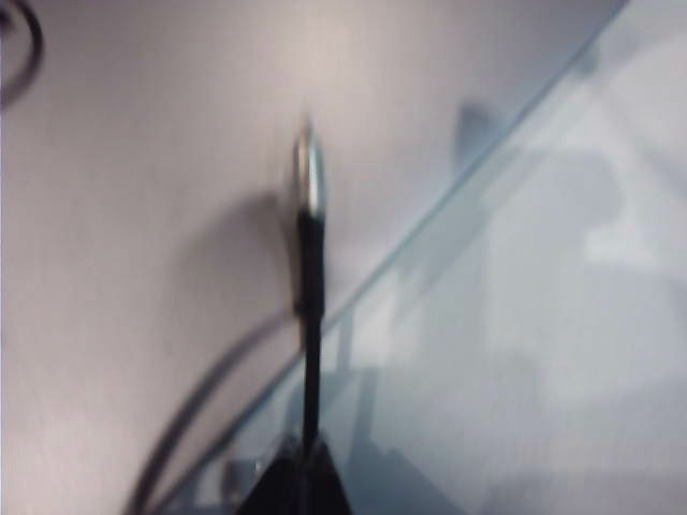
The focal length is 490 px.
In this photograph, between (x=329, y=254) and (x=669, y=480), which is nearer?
(x=329, y=254)

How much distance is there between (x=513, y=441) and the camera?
0.453 ft

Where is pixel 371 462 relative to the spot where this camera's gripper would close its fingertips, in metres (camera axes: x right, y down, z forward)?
(0.014, 0.016, 0.035)

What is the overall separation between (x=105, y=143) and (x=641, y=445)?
0.553ft

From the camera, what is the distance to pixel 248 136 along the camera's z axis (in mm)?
124

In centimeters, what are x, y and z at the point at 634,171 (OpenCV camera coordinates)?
(9.5, -2.9, 16.4)

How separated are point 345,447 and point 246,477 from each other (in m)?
0.026

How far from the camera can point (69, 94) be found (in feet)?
0.388

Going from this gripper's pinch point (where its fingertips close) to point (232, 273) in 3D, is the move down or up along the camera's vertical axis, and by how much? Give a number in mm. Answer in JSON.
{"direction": "up", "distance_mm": 35}

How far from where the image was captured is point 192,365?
111 mm

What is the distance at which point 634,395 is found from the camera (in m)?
0.147

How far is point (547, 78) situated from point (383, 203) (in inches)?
2.55

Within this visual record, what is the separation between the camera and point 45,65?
0.119 metres

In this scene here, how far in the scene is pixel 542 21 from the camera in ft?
0.484

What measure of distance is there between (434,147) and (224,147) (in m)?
0.055

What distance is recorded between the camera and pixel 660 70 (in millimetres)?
175

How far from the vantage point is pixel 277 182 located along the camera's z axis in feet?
0.403

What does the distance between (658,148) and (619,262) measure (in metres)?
0.045

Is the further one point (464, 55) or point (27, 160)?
point (464, 55)

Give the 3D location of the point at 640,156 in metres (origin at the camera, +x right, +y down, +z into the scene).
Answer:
(0.097, -0.035, 0.166)

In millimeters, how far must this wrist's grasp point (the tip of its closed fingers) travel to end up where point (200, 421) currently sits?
29

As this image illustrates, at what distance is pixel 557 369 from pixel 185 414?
0.104 meters

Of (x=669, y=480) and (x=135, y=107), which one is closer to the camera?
(x=135, y=107)

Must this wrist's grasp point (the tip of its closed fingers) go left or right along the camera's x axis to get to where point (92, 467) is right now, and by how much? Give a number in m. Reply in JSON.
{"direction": "left", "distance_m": 0.046}

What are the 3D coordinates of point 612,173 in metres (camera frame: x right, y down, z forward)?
(0.086, -0.028, 0.163)
